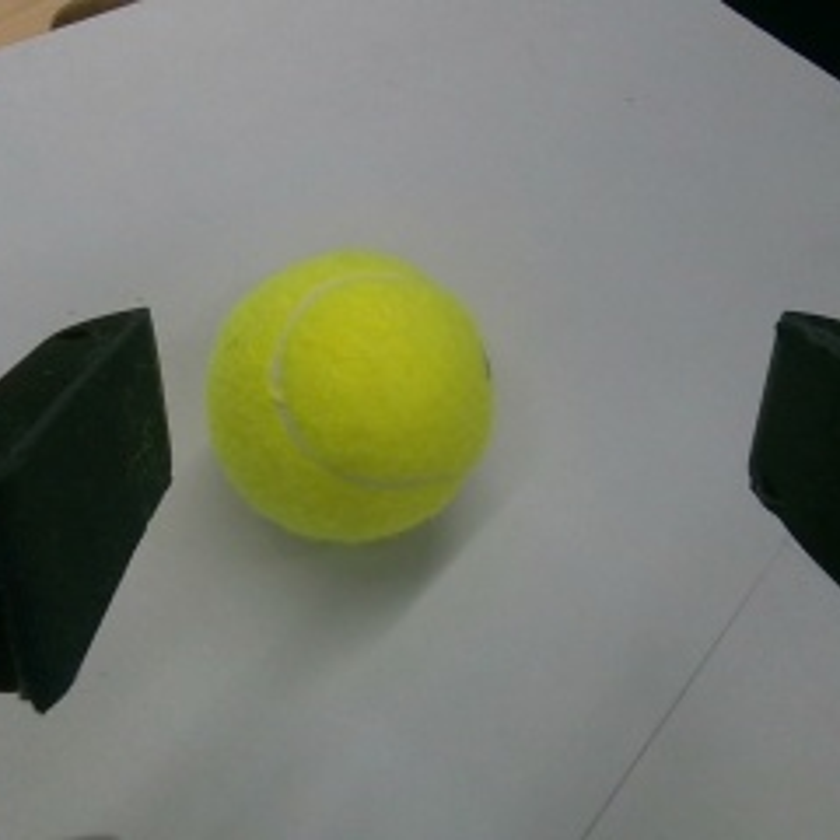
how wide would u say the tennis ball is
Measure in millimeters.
61
